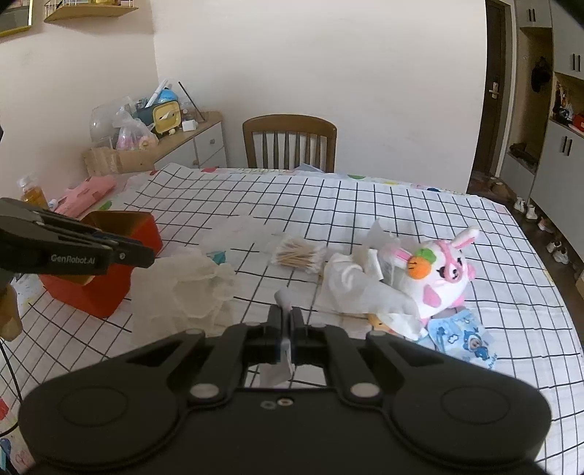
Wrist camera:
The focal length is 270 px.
<question>What distance separates point <474, 376> from the camera?
A) 9 cm B) 5 cm C) 24 cm D) 14 cm</question>
<answer>B</answer>
<question>Could you estimate how far point <318, 229> is from the camera?
A) 27 cm B) 77 cm C) 45 cm</question>
<answer>C</answer>
<question>Tell me how far into the scene point <279, 88> sits, measured from the camera.
A) 210 cm B) 109 cm</question>
<answer>B</answer>
<question>Determine whether point <315, 67> or point <96, 123> is closer to the camera.
A) point <315, 67> B) point <96, 123></question>
<answer>B</answer>
<question>In the actual world, point <485, 306> is how far from point <279, 88>?
A) 253 cm B) 118 cm C) 1168 cm D) 544 cm</question>
<answer>B</answer>
<question>Tell me how far it is between point <318, 229> and point <96, 123>.
A) 59 cm B) 87 cm</question>
<answer>B</answer>
<question>Tell me if point <485, 306> is nearer to the camera than 20 cm.
A) Yes B) No</question>
<answer>B</answer>
